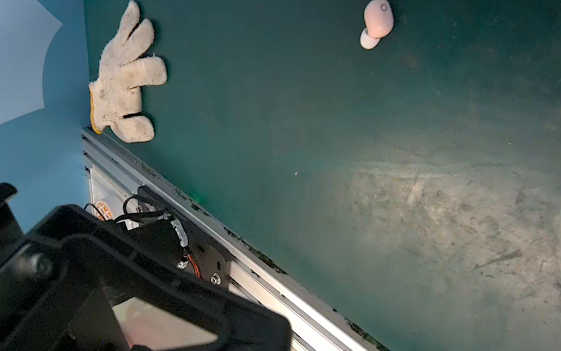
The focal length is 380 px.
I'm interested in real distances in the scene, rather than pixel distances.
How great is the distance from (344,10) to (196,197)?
25.9cm

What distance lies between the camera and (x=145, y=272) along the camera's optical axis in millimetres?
98

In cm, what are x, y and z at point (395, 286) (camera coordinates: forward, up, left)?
(29.5, -7.9, -8.4)

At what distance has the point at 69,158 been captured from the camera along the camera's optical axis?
25.94 inches

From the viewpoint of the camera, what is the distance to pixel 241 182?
1.280 ft

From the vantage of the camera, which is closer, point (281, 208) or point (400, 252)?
point (400, 252)

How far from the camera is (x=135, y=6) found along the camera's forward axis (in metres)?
0.447

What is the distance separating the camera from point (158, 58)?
1.431 feet

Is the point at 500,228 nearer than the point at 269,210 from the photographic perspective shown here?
Yes

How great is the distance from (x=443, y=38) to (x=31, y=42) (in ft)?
1.913

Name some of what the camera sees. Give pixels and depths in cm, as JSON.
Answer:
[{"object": "bud", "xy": [377, 19], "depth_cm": 25.2}, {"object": "mat", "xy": [508, 246], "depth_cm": 24.0}]

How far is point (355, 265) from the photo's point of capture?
1.037 ft

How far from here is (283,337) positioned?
83mm

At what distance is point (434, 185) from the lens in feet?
0.858

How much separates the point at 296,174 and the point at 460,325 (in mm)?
160

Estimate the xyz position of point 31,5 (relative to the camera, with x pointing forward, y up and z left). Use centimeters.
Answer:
(54.0, 23.6, 37.3)

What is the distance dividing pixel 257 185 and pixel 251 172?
13mm

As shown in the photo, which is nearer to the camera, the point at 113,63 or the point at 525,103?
the point at 525,103
